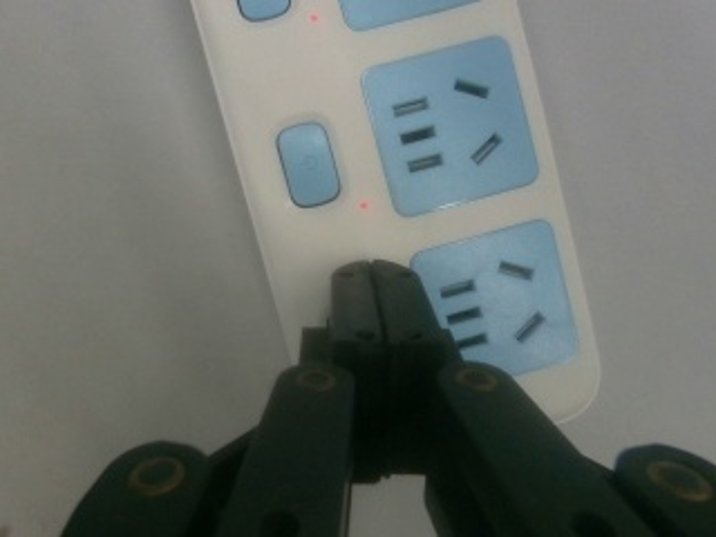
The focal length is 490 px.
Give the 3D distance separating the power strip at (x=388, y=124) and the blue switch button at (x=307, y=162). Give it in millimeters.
20 mm
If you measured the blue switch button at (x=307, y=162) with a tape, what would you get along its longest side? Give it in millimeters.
18 mm
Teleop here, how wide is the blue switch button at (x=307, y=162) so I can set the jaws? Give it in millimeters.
10 mm
